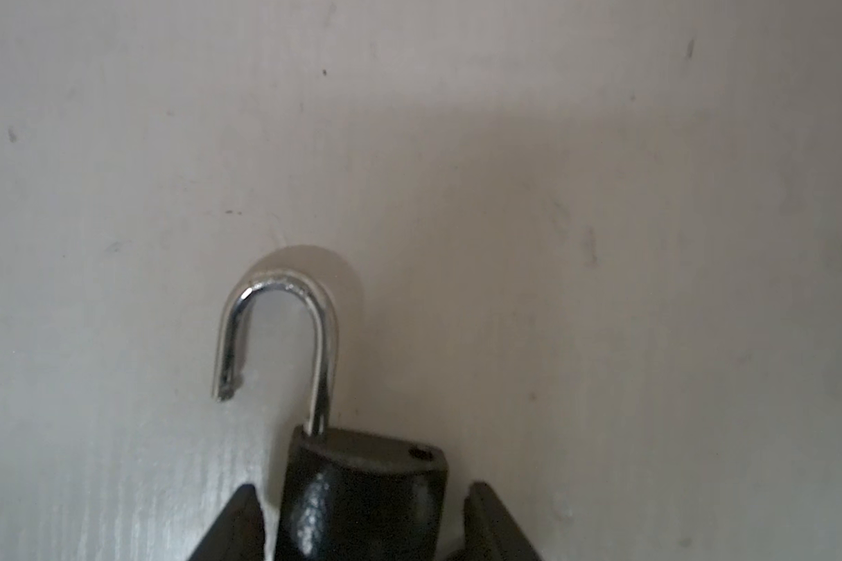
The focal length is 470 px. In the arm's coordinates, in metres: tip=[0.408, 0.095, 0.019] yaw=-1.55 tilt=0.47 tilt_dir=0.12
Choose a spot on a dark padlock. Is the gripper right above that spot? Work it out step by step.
Dark padlock: pixel (364, 485)
Spot straight below the gripper: (359, 510)
Error right in the image ≈ 0.001 m
Error up in the image ≈ 0.006 m
Image right, in the arm's axes = (cos(yaw), sin(yaw)) = (cos(-1.55), sin(-1.55)) = (0.021, -1.000)
Image up, in the arm's axes = (-sin(yaw), cos(yaw)) = (1.000, 0.021)
Move = error right × image right + error up × image up = 0.001 × (0.021, -1.000) + 0.006 × (1.000, 0.021) = (0.006, -0.001) m
Goal = tip + move = (0.408, 0.095) + (0.006, -0.001) = (0.414, 0.094) m
Length of the move = √(0.006² + (-0.001)²) = 0.006 m
Lined up (within 0.02 m)? 0.006 < 0.02, so yes
